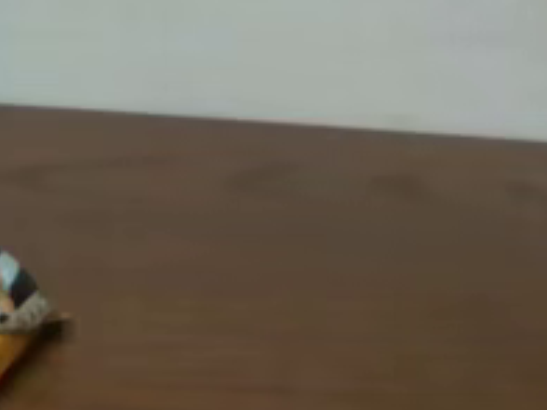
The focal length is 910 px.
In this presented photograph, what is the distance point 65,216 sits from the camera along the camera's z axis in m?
0.487

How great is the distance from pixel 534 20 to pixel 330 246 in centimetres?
22.8

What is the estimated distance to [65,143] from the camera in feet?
1.861

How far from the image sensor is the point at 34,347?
0.382 metres

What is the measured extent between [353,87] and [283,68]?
1.91 inches

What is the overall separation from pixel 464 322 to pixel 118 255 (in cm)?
17.0

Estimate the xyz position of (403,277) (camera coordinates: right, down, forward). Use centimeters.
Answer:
(6.3, 3.7, 46.5)

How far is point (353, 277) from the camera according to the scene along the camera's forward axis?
0.460 m

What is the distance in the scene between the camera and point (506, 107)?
0.634m

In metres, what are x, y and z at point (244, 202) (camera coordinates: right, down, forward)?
(-0.018, -0.001, 0.519)

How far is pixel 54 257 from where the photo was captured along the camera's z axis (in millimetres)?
448

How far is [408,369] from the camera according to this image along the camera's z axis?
39.8cm

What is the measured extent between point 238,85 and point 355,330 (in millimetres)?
251

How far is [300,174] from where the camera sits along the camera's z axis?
55.9 centimetres

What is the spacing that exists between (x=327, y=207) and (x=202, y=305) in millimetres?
125

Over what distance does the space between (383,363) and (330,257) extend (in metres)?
0.088

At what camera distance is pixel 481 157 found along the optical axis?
23.76 inches

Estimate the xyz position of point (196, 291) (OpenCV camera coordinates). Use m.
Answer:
(-0.038, 0.042, 0.433)
